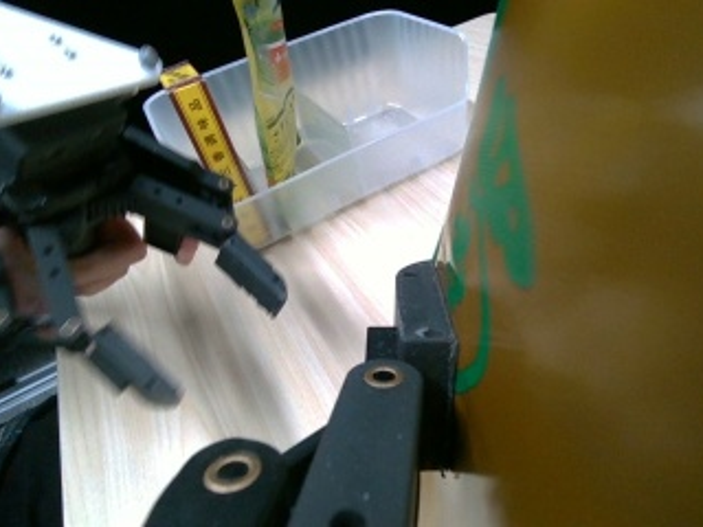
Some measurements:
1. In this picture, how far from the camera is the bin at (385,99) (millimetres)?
490 millimetres
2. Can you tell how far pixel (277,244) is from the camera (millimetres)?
375 millimetres
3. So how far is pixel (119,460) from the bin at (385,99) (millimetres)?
388 millimetres
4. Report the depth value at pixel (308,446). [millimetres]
71 millimetres
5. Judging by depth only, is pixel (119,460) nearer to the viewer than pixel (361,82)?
yes
